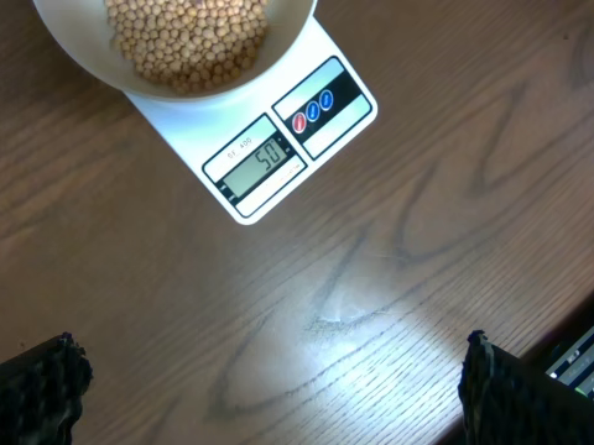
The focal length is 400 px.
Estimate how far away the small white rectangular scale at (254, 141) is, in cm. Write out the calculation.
Physical size ≈ 15.1 cm
Edges: (187, 163), (331, 39)
Apparent size = √((331 − 187)² + (163 − 39)²) = 190 px
Distance from the camera = focal length × physical size / apparent size = 400 × 15.1 / 190 = 31.8 cm
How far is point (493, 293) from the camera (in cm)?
36.5
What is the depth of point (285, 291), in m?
0.343
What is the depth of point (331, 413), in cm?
35.2
